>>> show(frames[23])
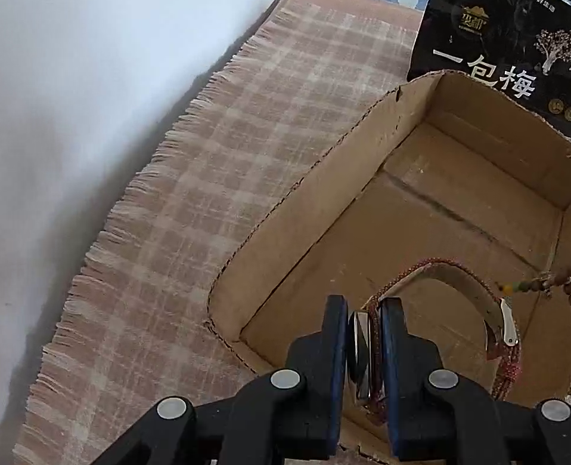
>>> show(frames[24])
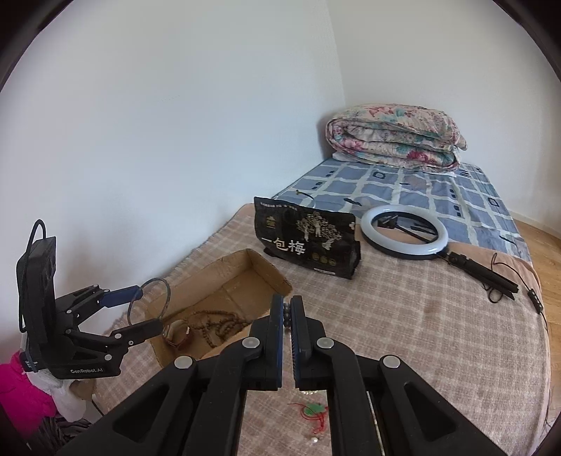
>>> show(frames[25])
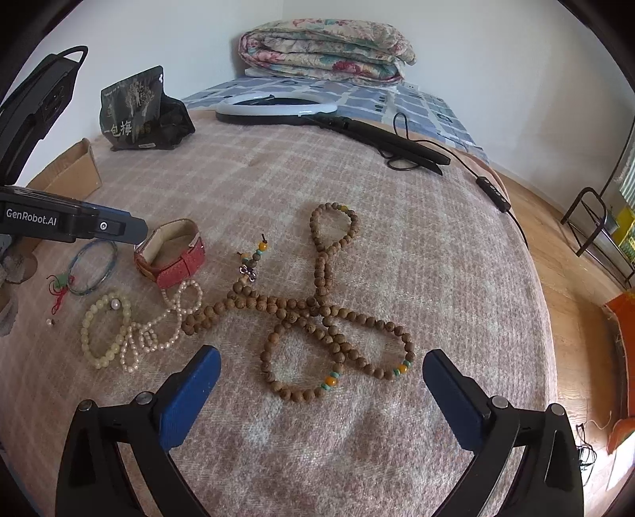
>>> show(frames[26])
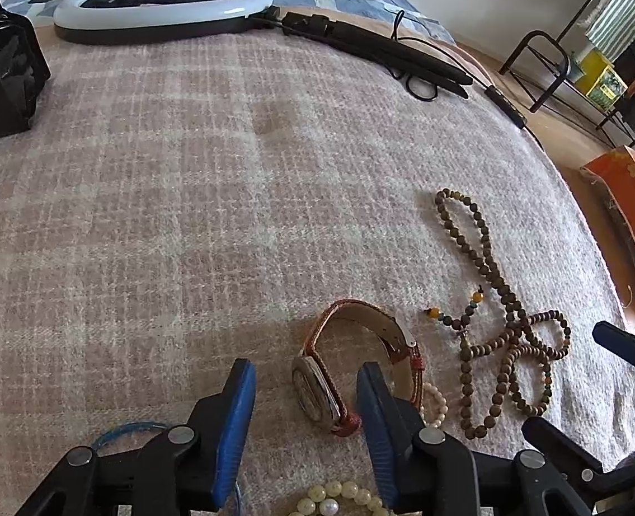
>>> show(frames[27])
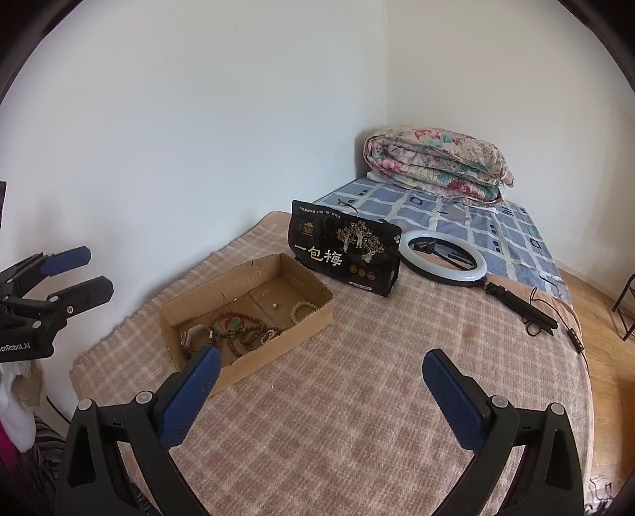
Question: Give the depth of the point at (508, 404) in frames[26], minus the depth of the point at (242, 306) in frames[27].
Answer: -0.262 m.

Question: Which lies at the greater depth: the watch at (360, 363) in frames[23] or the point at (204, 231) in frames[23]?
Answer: The point at (204, 231) in frames[23].

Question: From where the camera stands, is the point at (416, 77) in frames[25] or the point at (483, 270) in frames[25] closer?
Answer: The point at (483, 270) in frames[25].

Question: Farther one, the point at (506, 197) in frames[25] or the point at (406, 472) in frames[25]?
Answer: The point at (506, 197) in frames[25].

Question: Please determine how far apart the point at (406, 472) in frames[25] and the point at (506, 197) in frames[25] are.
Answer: 0.461 m.

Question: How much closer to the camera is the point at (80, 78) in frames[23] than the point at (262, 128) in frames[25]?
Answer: 0.136 m.

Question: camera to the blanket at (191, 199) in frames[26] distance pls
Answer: 0.173 m.

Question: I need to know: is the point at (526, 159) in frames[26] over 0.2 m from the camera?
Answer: Yes.

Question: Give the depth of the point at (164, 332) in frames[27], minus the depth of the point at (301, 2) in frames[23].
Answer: -0.106 m.

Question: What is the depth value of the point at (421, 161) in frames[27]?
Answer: 0.985 m.

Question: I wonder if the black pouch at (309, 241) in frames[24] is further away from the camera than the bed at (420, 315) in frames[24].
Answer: Yes.

